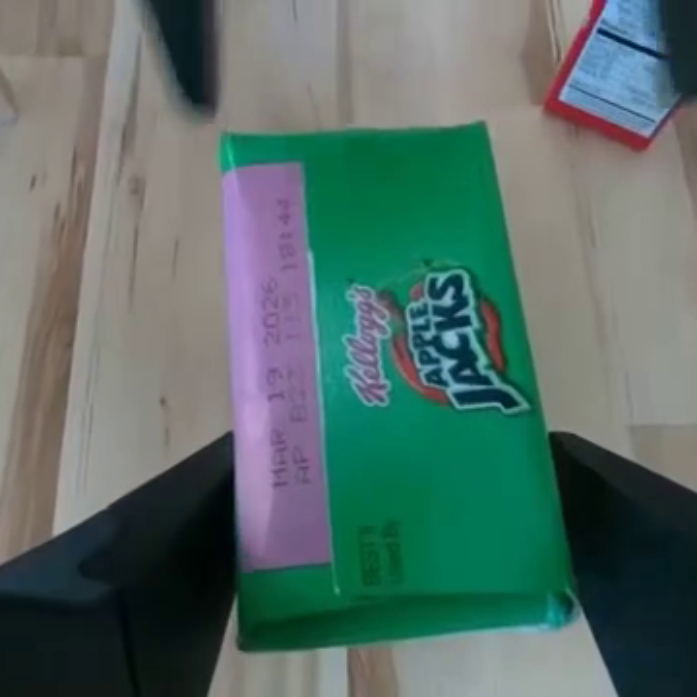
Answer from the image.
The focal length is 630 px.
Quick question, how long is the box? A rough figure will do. 3 inches.
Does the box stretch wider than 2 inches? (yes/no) No.
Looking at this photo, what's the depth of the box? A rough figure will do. 3 inches.
